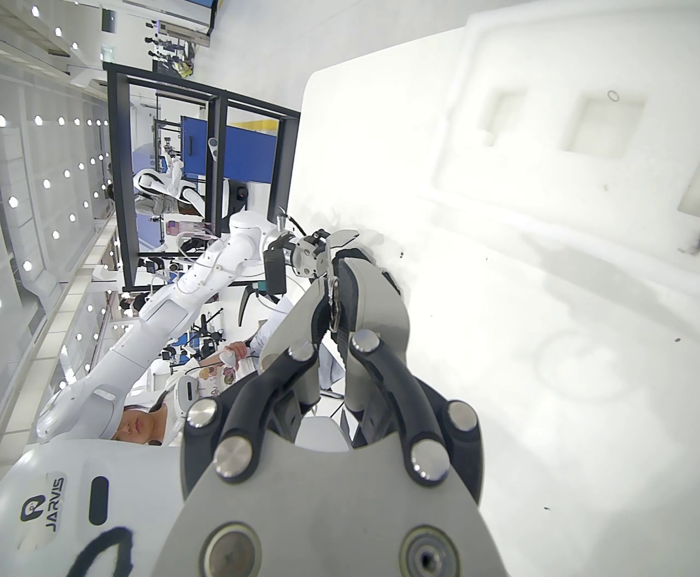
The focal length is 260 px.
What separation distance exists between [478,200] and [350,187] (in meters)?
0.30

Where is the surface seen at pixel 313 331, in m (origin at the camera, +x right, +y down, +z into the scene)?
(-0.012, 0.020, 0.102)

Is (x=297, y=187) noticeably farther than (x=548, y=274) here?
Yes

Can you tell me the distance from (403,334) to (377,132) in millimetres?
448

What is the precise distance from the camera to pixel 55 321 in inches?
166.13

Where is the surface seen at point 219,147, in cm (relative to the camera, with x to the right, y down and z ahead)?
(-44.9, -48.4, 93.7)

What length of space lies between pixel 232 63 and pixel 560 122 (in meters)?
4.34

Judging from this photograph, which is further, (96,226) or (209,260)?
(96,226)

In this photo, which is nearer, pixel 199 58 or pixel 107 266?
pixel 199 58

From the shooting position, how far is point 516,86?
0.24 m

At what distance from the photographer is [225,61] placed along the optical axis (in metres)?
3.47

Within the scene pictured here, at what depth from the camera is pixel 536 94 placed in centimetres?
22.6

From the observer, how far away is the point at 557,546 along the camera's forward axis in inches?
9.57

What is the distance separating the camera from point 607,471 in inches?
8.43

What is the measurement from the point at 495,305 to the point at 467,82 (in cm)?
25.4

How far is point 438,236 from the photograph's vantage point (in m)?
0.36

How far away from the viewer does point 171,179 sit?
8.826ft

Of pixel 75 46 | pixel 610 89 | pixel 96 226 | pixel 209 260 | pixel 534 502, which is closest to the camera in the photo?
pixel 610 89

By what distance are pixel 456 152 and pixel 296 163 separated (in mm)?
516

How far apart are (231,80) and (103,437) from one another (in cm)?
410.8

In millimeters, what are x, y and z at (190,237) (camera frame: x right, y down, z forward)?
(-709, -196, 1206)

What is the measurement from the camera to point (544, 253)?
0.847ft

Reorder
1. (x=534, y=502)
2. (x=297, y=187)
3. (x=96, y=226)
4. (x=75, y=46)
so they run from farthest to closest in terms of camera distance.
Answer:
(x=96, y=226), (x=75, y=46), (x=297, y=187), (x=534, y=502)
